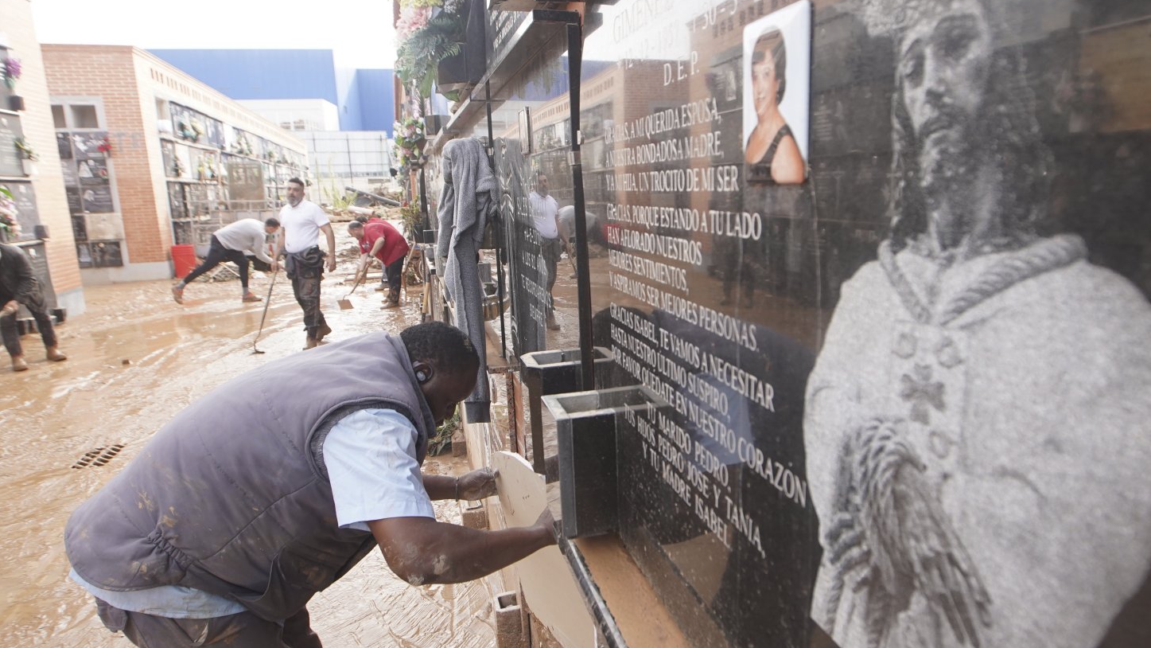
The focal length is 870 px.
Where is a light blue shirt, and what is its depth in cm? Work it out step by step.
Location: (356, 501)
Edge pixels: (121, 608), (414, 443)
Span in pixels = sqrt((414 - 121)^2 + (608 - 443)^2) = 336 px
Real span: about 54.1 cm
Distance = focal length * real span / span in pixels = 870 * 54.1 / 336 = 140.1 cm
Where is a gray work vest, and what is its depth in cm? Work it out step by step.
Location: (248, 482)
Edge pixels: (95, 583), (410, 367)
Span in pixels = sqrt((410 - 95)^2 + (583 - 367)^2) = 382 px
Real span: about 67.2 cm
Distance = focal length * real span / span in pixels = 870 * 67.2 / 382 = 153.0 cm
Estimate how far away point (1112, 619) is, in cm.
62.6
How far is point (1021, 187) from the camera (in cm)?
65.8
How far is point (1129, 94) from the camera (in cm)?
60.2
